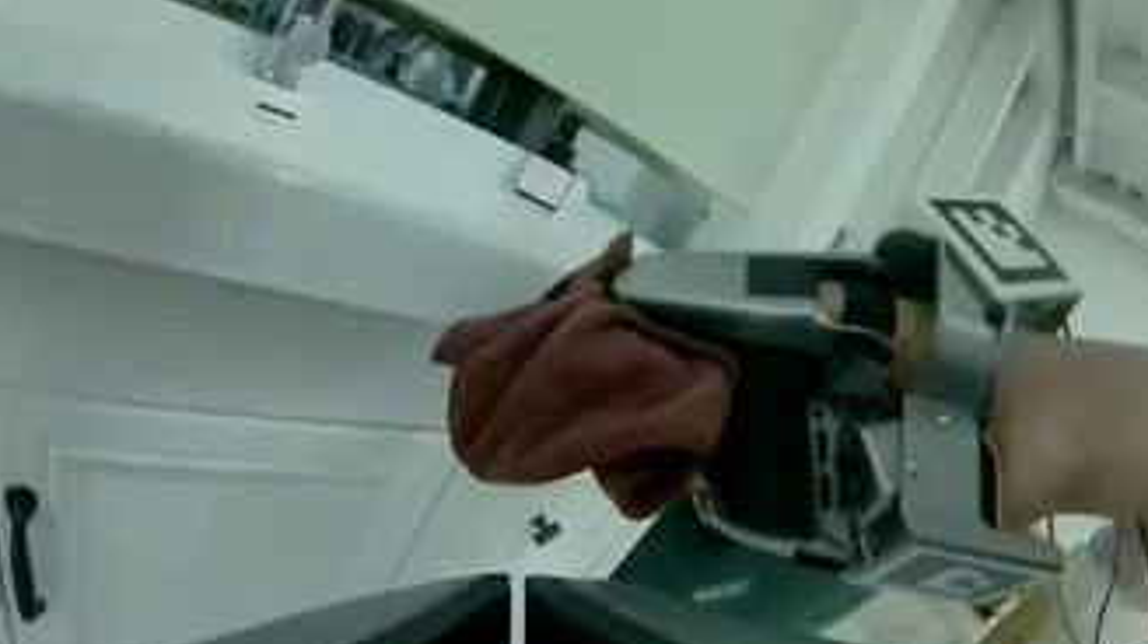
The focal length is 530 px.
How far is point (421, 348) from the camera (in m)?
0.31
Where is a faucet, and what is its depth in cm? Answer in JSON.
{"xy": [299, 43], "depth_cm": 47.2}
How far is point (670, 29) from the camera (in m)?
0.97
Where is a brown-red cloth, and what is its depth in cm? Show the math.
Location: (572, 386)
Endpoints: (468, 467), (698, 340)
Span in the image = sqrt((698 - 468)^2 + (467 - 340)^2) = 263 px
True span ≈ 9.7 cm
Depth = focal length * true span / span in the image = 530 * 9.7 / 263 = 19.5 cm
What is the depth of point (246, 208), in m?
0.18
